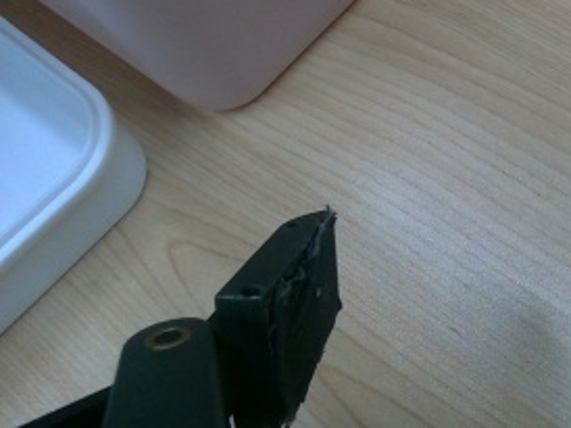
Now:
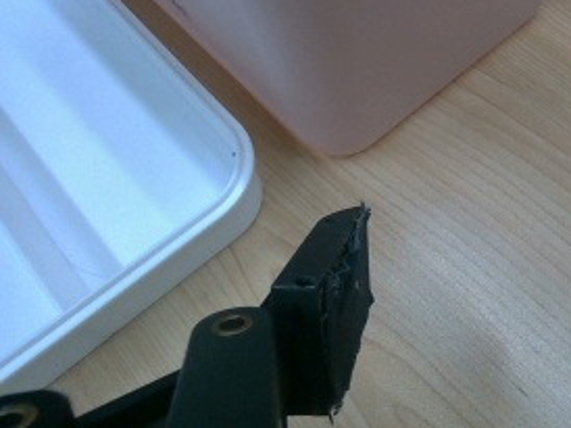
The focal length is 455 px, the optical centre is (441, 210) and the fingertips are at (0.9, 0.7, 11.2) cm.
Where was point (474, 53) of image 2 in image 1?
out of view
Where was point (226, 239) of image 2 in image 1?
[109, 217]
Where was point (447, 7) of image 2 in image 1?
out of view
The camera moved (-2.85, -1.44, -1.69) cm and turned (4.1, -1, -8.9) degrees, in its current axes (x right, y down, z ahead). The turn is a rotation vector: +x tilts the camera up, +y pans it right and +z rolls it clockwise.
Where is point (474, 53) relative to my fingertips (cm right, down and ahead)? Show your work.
In image 1: out of view, so can't triangulate
Estimated depth ≈ 20.4 cm
Right of the camera = (x - centre x) · depth / focal length = (474 - 441) · 20.4 / 455 = 1.5 cm
Down from the camera = (y - centre y) · depth / focal length = (53 - 210) · 20.4 / 455 = -7.0 cm
From the fingertips = (right, down, depth) - fingertips = (1.5, -7.0, 20.4) - (0.9, 0.7, 11.2) = (0.6, -7.7, 9.2) cm
Between the fingers? no
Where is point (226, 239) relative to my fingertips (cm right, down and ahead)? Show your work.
In image 1: (109, 217)
Lens distortion: small
With the camera's turn undone = (109, 217) rotated by (-4.1, 1, 8.9) degrees = (121, 199)
Shift in x = 121 - 226 = -105 px
Pixels from centre = 121 - 441 = -320 px
Depth = (focal length · move right - pixels from centre · move ahead) / shift = (455 · (-2.85) - (-320) · (-1.69)) / (-105) = (-1296.75 - 540.8) / (-105) = -1837.55 / (-105) = 17.5 cm
Right of the camera = (x - centre x) · depth / focal length = (226 - 441) · 17.5 / 455 = -8.3 cm
Down from the camera = (y - centre y) · depth / focal length = (239 - 210) · 17.5 / 455 = 1.1 cm
From the fingertips = (right, down, depth) - fingertips = (-8.3, 1.1, 17.5) - (0.9, 0.7, 11.2) = (-9.2, 0.4, 6.3) cm
Between the fingers? no
